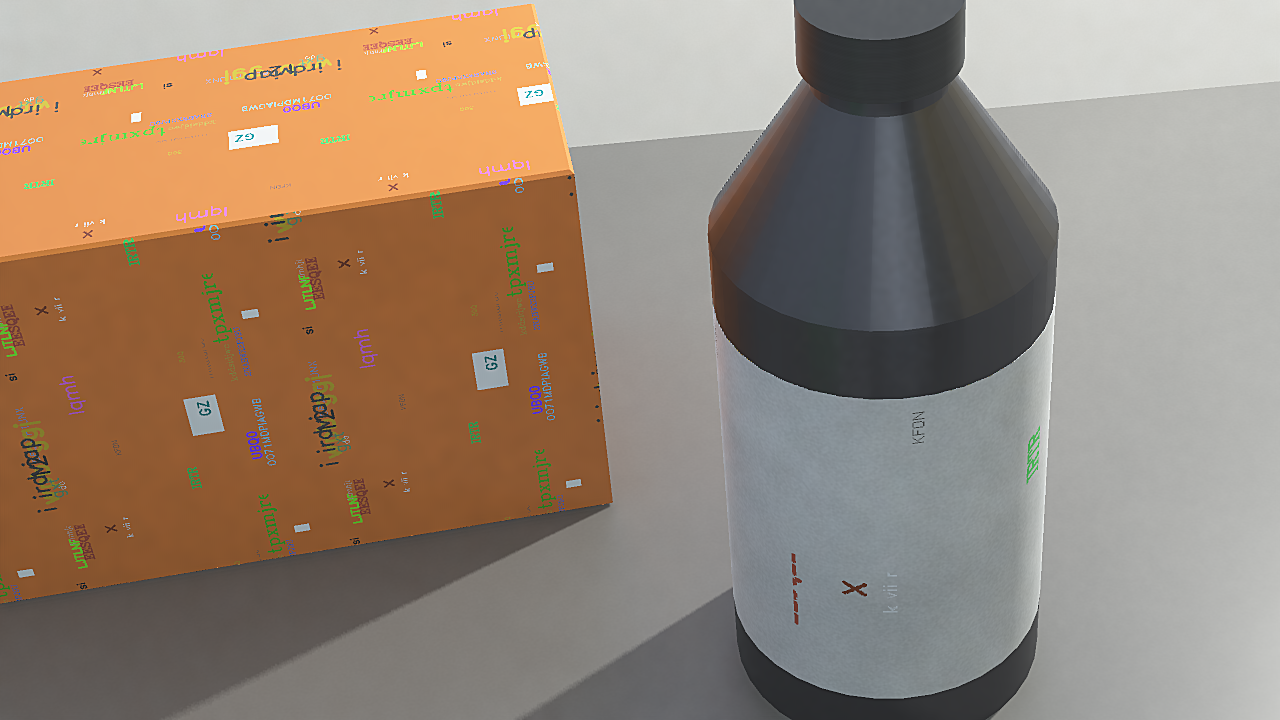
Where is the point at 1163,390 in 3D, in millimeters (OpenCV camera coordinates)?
(128, 7, 548)

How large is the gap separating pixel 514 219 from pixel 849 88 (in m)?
0.110

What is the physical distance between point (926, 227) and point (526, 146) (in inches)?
4.49

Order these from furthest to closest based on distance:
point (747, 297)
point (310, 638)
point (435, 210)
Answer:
point (310, 638) > point (435, 210) > point (747, 297)

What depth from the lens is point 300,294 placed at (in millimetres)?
479

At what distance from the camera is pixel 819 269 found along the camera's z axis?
0.399 meters

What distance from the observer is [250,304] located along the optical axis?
0.479 meters

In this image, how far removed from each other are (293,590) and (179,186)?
10.1cm

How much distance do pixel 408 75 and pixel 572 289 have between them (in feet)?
0.206

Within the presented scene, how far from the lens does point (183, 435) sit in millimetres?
499

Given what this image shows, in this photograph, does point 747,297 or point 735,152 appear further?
point 735,152

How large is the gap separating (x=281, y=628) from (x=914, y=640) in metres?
0.150

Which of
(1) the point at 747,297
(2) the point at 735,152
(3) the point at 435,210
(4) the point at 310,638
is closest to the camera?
(1) the point at 747,297

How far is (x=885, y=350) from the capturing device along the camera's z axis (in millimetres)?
401

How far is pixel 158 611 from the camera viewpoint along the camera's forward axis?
0.517 metres

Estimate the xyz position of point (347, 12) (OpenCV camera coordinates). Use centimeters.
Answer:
(-11.2, -13.3, 85.8)

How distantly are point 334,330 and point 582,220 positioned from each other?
0.147 meters

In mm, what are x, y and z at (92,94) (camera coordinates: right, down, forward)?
(-124, -60, 508)

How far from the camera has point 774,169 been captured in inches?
15.98

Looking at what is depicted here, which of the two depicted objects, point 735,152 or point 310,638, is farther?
point 735,152

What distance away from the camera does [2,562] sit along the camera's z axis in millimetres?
514

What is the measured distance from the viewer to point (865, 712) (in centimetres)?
46.4

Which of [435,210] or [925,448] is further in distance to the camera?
[435,210]
